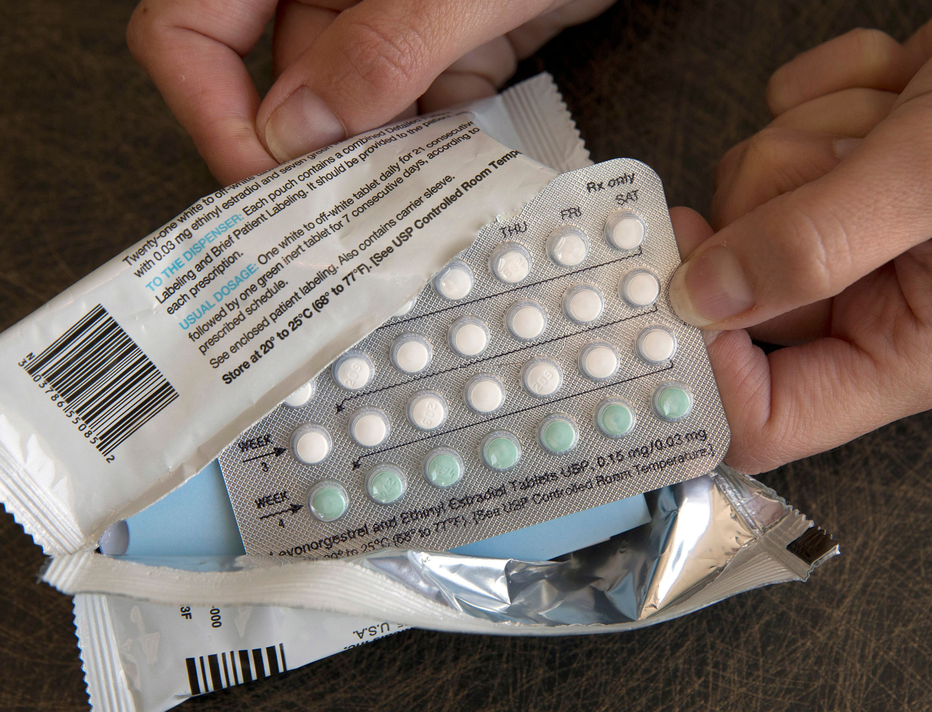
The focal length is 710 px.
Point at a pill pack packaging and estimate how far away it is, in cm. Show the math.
Location: (496, 390)
Opposite edges: (242, 535), (678, 263)
Size in the image = √((678 − 242)² + (535 − 263)²) = 514 px
Real size ≈ 9.4 cm
Distance = focal length × real size ÷ size in the image = 710 × 9.4 ÷ 514 = 13.0 cm
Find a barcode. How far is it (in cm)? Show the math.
Location: (103, 379)
Opposite edges: (60, 336), (145, 422)
Size in the image = √((145 − 60)² + (422 − 336)²) = 121 px
Real size ≈ 2.0 cm
Distance = focal length × real size ÷ size in the image = 710 × 2.0 ÷ 121 = 11.7 cm
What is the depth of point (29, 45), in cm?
17.4
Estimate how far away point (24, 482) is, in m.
0.111
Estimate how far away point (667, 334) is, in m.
0.128
